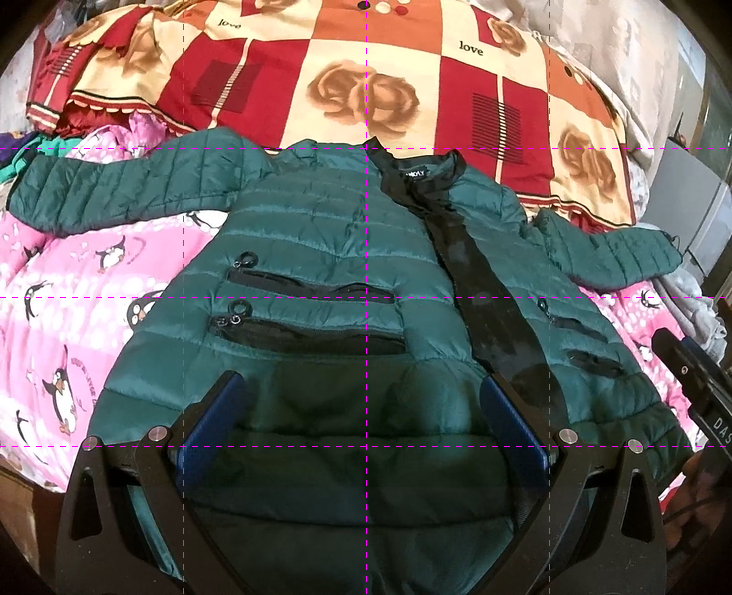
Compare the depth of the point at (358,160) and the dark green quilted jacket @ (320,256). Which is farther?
point at (358,160)
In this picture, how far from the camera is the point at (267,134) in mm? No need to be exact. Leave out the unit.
421
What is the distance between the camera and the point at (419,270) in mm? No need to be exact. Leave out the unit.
210
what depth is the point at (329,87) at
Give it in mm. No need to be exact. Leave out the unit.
412
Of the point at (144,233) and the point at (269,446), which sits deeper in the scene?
point at (144,233)
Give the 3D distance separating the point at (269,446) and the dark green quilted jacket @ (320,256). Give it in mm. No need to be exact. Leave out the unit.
143
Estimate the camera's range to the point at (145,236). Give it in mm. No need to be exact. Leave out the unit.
216
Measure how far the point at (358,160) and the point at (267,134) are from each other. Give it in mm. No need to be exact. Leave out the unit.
177
